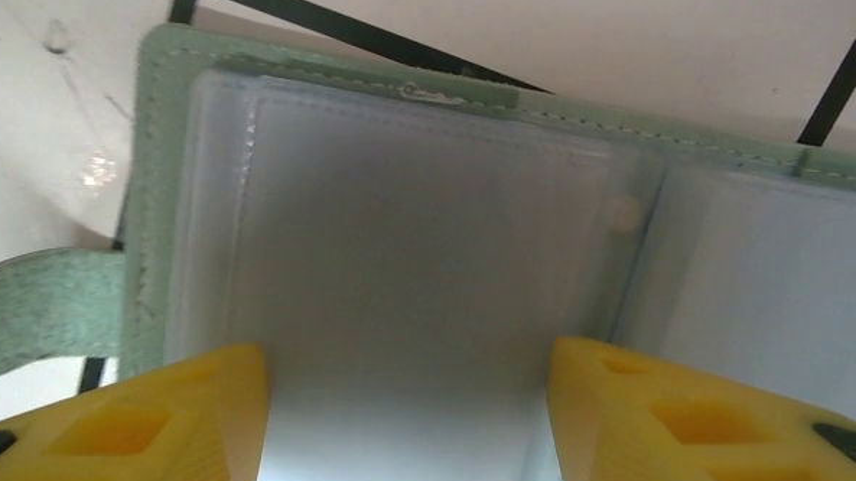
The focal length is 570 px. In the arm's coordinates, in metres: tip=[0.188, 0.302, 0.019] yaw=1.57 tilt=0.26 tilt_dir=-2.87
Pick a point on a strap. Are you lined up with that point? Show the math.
Strap: at (26, 308)
Spot straight below the gripper: (406, 372)
Offset right in the image: about -0.064 m
Offset up in the image: about 0.011 m
Image right, in the arm's axes = (cos(yaw), sin(yaw)) = (cos(1.57), sin(1.57)) = (0.001, 1.000)
Image up, in the arm's axes = (-sin(yaw), cos(yaw)) = (-1.000, 0.001)
Move = offset right * image right + offset up * image up = -0.064 * (0.001, 1.000) + 0.011 * (-1.000, 0.001) = (-0.011, -0.064) m
New position = tip + move = (0.188, 0.302) + (-0.011, -0.064) = (0.177, 0.238) m
Length of the move = sqrt((-0.011)^2 + (-0.064)^2) = 0.065 m
Lined up (within 0.02 m)? 0.065 >= 0.02, so no
